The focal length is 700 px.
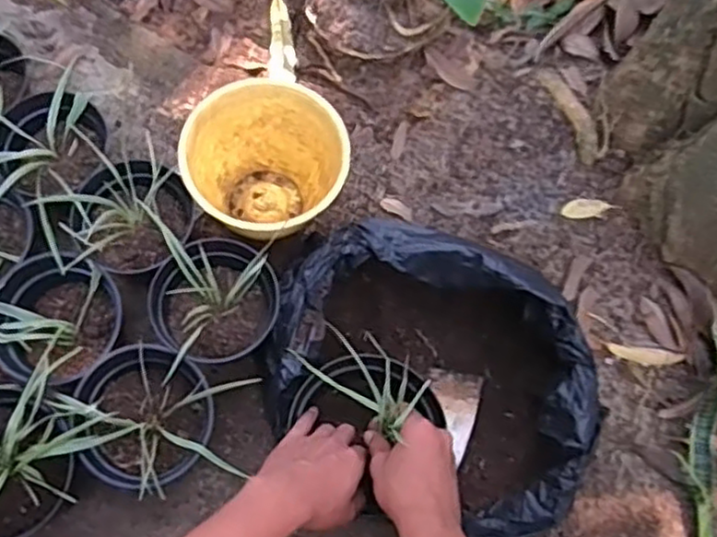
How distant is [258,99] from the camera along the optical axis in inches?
30.33

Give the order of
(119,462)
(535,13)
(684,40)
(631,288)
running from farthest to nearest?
(535,13)
(631,288)
(684,40)
(119,462)

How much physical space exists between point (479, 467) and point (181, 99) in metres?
0.568

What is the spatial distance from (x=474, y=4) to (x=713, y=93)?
0.798ft

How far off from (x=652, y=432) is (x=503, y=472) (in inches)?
6.61

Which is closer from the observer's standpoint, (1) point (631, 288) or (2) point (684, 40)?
(2) point (684, 40)

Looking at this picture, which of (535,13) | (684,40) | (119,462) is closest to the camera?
(119,462)

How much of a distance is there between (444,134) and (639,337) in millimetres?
328

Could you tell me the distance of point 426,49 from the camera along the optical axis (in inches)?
36.80

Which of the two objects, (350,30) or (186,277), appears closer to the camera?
(186,277)

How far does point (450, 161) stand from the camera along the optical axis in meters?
0.885

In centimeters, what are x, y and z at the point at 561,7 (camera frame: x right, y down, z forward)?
(24.8, -32.5, 92.5)

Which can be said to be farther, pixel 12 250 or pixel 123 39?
pixel 123 39

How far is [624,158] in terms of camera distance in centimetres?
86.1

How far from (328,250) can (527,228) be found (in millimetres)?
284

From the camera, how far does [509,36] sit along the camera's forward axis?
0.931m

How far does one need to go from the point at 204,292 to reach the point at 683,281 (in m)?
0.527

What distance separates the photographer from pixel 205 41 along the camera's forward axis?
36.26 inches

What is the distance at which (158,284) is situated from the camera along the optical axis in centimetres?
68.9

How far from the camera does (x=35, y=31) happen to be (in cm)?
89.4

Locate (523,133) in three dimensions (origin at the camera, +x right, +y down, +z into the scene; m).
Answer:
(0.196, -0.165, 0.893)

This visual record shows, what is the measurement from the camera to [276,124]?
0.805m

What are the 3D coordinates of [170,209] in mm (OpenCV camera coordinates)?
(-208, -64, 747)
